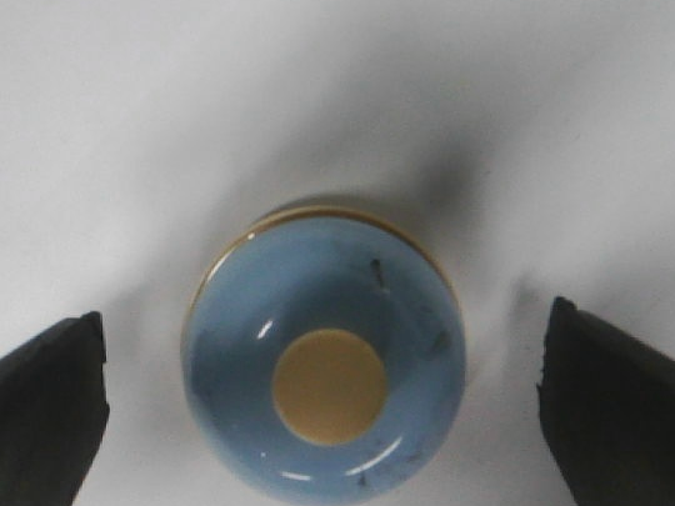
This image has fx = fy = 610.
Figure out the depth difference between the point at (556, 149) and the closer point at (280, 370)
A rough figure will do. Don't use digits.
Thirty-eight millimetres
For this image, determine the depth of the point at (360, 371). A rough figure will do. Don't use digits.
One hundred ten millimetres
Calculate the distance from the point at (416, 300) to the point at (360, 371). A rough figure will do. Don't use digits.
Nineteen millimetres
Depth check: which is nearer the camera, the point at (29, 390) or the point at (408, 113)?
The point at (29, 390)
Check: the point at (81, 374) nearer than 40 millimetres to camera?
No
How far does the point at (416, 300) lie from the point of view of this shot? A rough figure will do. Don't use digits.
One hundred nineteen millimetres
